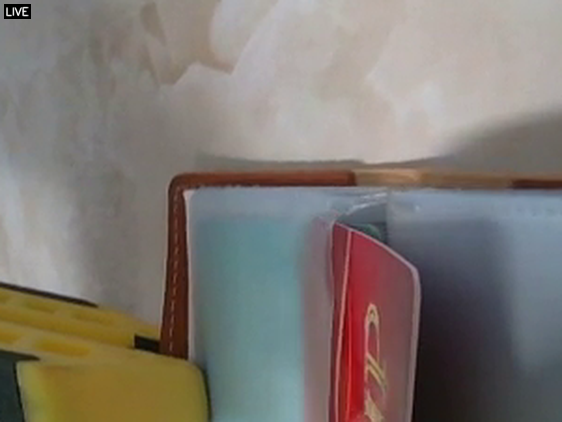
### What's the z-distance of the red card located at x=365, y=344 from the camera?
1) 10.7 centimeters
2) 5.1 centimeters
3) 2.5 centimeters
1

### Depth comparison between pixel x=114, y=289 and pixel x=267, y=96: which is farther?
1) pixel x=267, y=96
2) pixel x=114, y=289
2

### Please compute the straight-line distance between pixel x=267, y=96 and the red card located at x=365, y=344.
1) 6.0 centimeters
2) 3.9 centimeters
1

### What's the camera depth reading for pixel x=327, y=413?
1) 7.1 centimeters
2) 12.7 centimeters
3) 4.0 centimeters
2

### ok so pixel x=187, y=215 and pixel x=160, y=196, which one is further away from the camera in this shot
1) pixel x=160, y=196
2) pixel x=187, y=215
1

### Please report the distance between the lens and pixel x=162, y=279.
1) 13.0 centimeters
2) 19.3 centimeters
2

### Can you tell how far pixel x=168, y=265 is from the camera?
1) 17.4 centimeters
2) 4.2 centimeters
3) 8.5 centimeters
1

